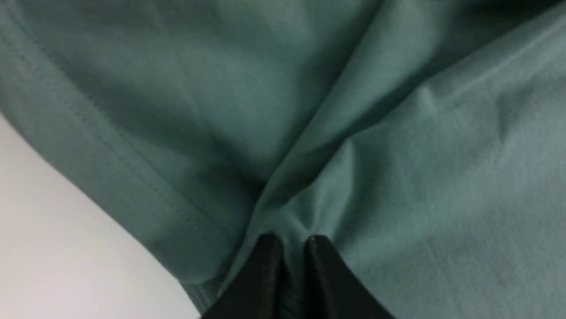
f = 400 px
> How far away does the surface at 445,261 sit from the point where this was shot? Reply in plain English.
The distance from the camera to the surface at 445,261 is 145 millimeters.
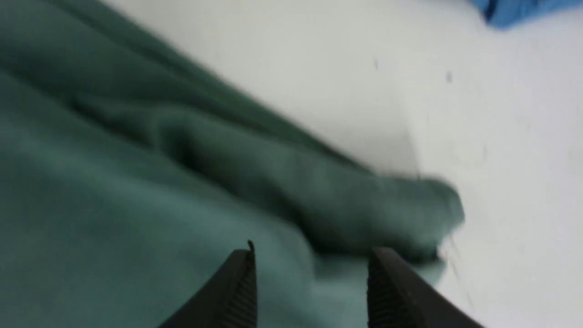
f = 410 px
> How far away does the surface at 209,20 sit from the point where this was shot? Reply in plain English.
The distance from the camera to the surface at 209,20 is 257 millimeters.
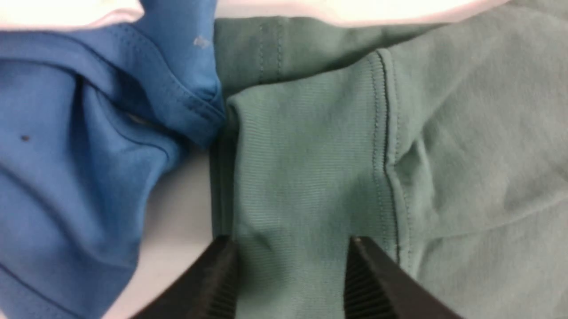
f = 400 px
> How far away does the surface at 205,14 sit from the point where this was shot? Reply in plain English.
The distance from the camera to the surface at 205,14 is 119 millimeters.
